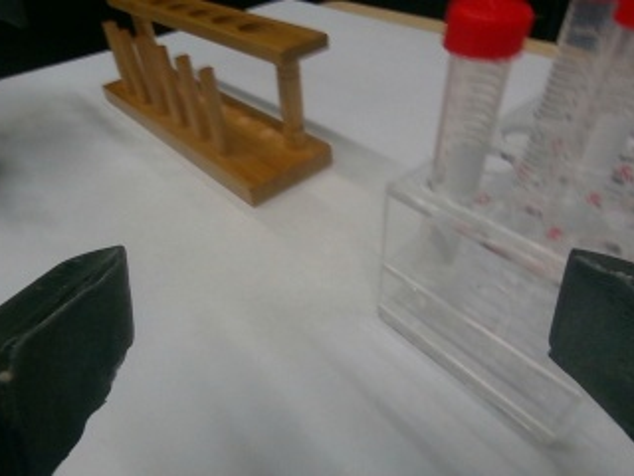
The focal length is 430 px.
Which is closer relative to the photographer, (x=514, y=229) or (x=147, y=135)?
(x=514, y=229)

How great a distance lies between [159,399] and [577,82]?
207mm

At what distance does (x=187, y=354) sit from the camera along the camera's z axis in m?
0.187

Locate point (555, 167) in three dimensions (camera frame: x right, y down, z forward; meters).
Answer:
(0.087, -0.026, 0.160)

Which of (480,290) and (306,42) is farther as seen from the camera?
(306,42)

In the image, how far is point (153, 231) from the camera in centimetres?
25.2

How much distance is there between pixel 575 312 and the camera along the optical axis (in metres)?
0.083

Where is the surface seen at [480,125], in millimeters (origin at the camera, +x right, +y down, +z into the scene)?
(48, -33, 129)

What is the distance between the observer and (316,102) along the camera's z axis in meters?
0.372

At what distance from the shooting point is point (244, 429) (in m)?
0.161

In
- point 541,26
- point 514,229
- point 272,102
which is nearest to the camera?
point 514,229

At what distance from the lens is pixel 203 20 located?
27.6 centimetres

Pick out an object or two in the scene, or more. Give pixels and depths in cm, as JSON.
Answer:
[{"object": "red-capped tube", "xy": [472, 98], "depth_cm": 12.3}]

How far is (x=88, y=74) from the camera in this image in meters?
0.460

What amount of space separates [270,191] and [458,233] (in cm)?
14.8

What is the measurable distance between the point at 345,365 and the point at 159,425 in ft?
0.253

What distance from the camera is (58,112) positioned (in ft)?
1.276

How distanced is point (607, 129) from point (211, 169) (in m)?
0.218
